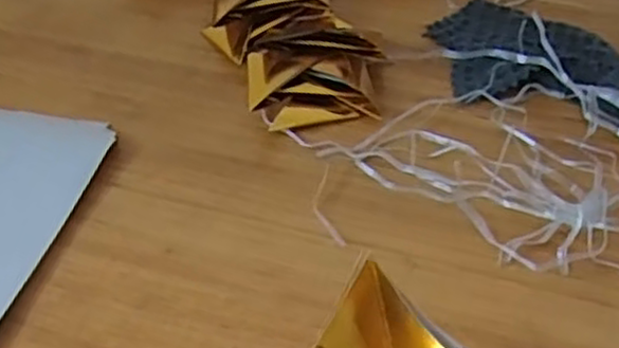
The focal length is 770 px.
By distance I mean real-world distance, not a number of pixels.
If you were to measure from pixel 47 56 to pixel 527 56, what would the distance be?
402mm

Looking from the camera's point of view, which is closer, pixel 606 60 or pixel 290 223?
pixel 290 223

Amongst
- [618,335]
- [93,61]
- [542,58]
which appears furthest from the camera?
[93,61]

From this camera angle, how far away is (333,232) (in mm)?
525

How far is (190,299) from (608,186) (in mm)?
292

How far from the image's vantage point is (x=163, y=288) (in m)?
0.51

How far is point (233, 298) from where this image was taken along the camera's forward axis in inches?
19.66

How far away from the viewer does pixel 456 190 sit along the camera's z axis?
1.768 ft

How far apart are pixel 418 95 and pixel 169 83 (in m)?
0.20

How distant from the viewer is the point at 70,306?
503mm

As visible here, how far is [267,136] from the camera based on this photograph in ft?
1.94

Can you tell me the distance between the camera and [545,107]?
0.58m

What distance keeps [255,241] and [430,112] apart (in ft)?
0.57

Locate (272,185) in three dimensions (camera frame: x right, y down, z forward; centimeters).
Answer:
(-2.7, 0.8, 55.9)

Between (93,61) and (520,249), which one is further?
(93,61)

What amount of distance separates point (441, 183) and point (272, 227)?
12.4cm

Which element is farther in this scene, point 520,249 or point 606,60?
point 606,60

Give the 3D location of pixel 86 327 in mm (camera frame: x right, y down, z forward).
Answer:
(-139, 95, 492)

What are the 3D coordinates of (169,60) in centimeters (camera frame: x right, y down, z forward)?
(-11.9, -9.7, 65.8)

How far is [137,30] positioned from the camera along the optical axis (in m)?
0.69

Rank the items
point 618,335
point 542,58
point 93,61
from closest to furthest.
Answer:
1. point 618,335
2. point 542,58
3. point 93,61

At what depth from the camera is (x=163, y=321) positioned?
49.2 centimetres

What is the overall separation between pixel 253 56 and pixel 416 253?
0.721 ft
